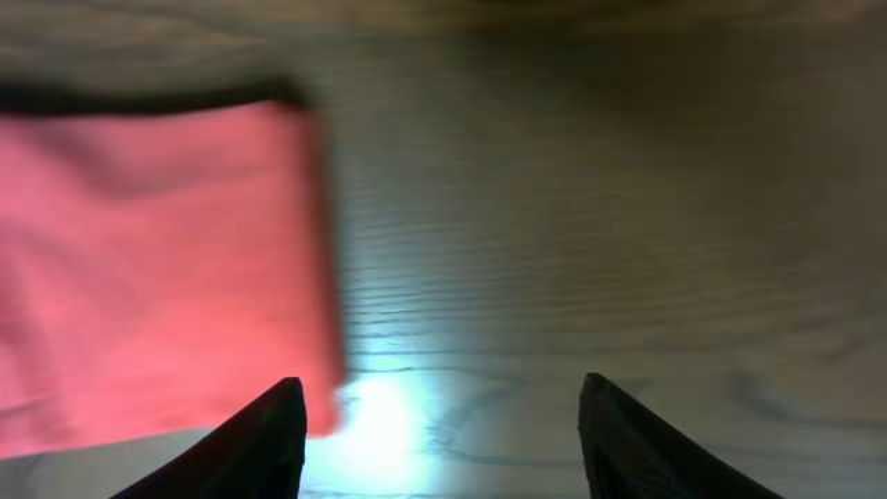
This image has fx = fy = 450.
(1) how far ahead of the gripper tips is the red cloth at column 168, row 293 along its axis
Use centimeters. Roughly is fine.
Solution: 12 centimeters
(2) Tell me the sideways offset of the red cloth at column 168, row 293 relative to the end effector. Use centimeters. Roughly is fine.
Solution: left 14 centimeters
